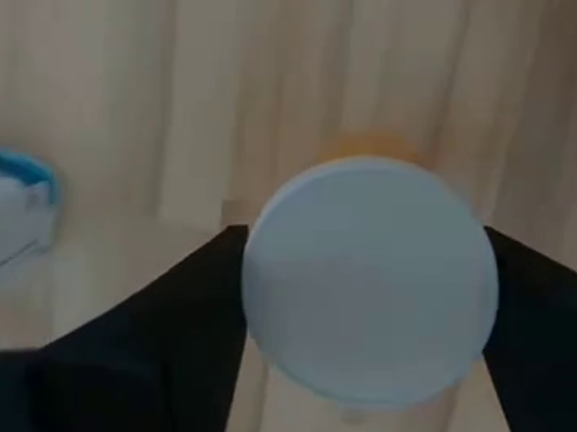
<question>I'd like to know the width of the white cap at (369, 257). Roughly is fine.</question>
<answer>42 mm.</answer>
